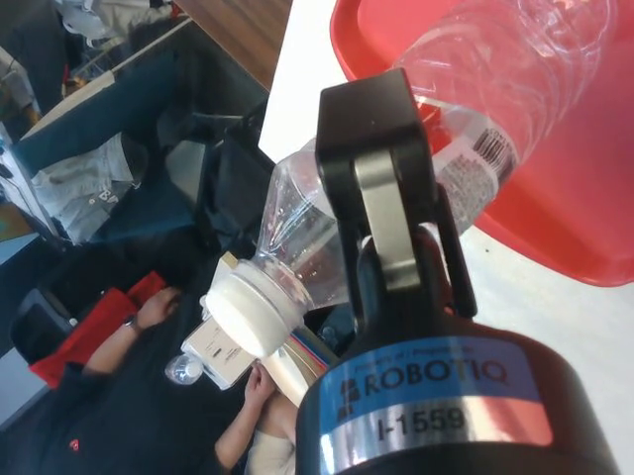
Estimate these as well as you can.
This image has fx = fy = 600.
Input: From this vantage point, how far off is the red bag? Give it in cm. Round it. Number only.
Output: 224
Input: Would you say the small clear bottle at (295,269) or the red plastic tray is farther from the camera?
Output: red plastic tray
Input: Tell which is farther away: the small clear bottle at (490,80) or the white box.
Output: white box
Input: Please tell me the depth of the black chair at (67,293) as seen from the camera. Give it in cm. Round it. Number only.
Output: 225
